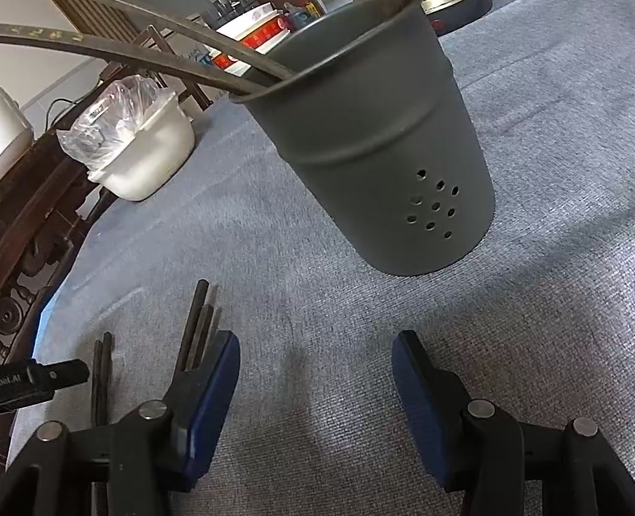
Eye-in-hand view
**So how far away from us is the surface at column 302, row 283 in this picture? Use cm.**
19.3cm

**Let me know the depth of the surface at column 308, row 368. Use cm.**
15.6cm

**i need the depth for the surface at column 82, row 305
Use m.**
0.376m

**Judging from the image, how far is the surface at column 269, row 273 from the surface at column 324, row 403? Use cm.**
9.4cm

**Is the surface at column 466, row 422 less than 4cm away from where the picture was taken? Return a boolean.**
false

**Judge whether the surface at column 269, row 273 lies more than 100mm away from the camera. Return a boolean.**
true

